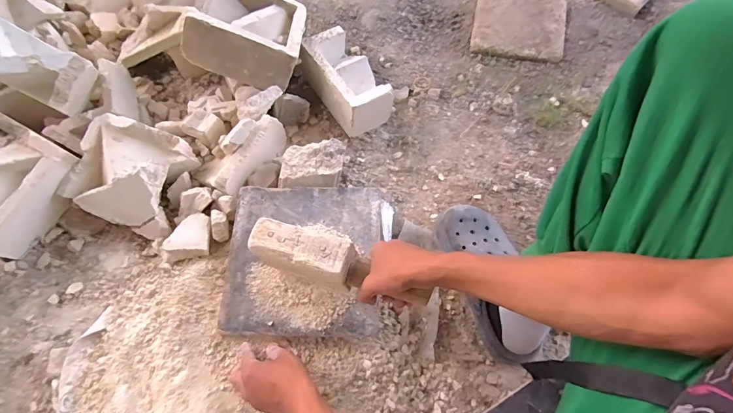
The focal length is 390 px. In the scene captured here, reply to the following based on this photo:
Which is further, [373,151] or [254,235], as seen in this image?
[373,151]

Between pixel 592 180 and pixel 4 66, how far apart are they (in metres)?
0.85

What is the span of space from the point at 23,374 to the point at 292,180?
512 mm

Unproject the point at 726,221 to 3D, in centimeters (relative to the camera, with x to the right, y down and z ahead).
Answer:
(30.5, 1.2, 33.3)

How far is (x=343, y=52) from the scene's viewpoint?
85.0cm

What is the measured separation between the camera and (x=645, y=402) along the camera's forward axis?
0.33 m

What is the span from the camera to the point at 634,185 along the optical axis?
37.7 centimetres

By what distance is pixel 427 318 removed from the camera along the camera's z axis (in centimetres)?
64.1

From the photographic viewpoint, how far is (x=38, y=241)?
2.256 ft

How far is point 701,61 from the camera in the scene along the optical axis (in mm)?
329

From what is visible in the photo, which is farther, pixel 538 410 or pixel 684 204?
pixel 538 410

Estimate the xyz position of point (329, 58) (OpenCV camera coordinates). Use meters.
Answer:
(-0.080, -0.319, 0.847)

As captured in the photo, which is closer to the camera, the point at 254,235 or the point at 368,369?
the point at 254,235

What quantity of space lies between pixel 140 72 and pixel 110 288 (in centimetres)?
48.7

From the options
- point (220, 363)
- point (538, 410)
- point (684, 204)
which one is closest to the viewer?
point (684, 204)

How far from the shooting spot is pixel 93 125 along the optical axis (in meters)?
0.68

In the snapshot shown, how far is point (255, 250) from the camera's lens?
1.733 feet

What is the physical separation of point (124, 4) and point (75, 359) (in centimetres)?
77.4

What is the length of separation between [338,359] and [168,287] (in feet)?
0.97

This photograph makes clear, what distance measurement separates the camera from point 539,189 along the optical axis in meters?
0.76

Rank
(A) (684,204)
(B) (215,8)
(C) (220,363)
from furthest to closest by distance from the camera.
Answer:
1. (B) (215,8)
2. (C) (220,363)
3. (A) (684,204)

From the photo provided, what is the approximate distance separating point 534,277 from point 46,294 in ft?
2.49

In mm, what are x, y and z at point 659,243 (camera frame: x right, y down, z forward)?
(275, 35, 369)
